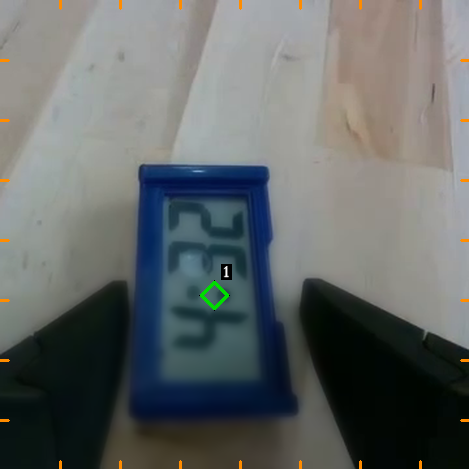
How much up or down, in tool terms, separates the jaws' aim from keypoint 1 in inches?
Just 0.3 in up.
